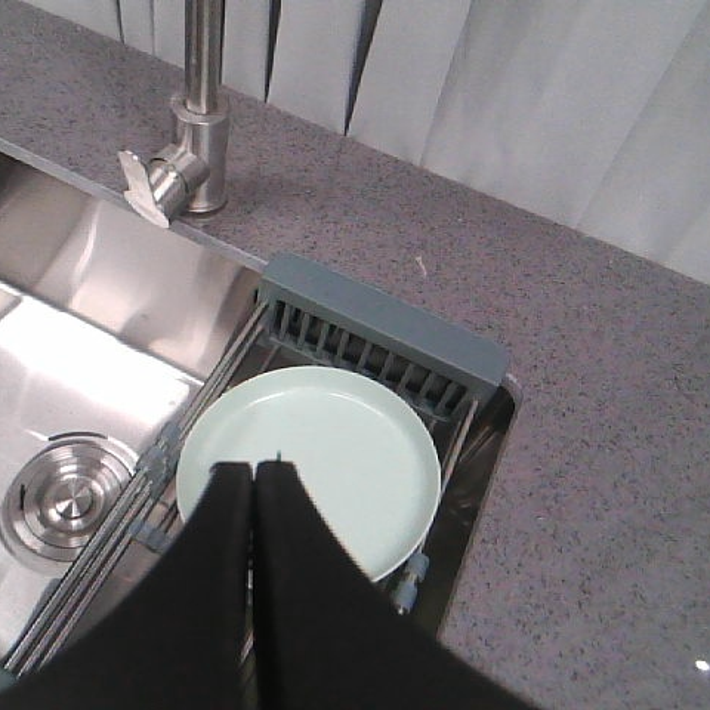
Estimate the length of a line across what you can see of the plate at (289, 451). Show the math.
Physical size ≈ 17.6 cm
Opposite edges: (197, 422), (438, 500)
Size in the image = sqrt((438 - 197)^2 + (500 - 422)^2) = 253 px
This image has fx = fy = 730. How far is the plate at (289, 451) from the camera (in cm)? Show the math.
Distance = focal length * physical size / size in the image = 730 * 17.6 / 253 = 50.8 cm
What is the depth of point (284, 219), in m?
0.599
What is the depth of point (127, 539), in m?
0.487
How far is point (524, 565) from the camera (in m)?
0.444
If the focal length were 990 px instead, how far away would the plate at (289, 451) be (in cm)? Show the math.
Distance = focal length * physical size / size in the image = 990 * 17.6 / 253 = 68.9 cm
